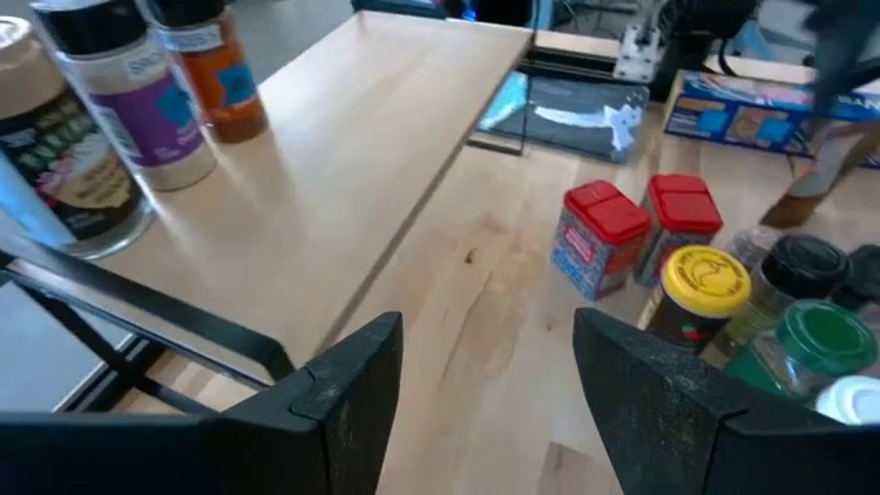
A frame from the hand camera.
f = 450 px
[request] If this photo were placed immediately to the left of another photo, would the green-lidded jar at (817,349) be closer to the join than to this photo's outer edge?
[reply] yes
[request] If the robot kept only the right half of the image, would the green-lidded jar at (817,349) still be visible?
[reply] yes
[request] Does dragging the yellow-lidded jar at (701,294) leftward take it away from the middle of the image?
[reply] no
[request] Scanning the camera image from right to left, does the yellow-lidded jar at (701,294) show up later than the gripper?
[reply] no
